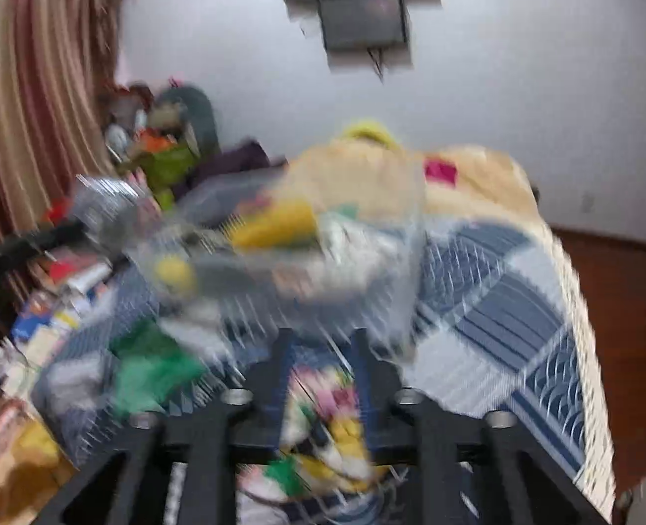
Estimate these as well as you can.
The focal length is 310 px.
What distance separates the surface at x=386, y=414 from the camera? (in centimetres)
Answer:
7.3 cm
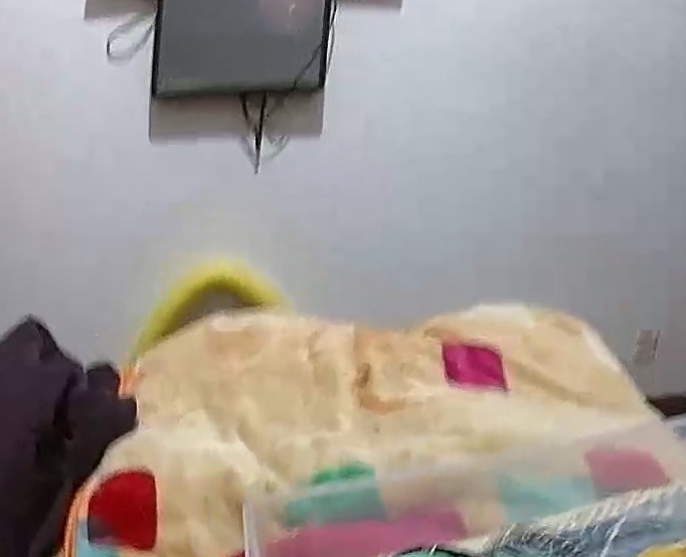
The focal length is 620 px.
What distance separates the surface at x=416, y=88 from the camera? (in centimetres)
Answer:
150.2 cm
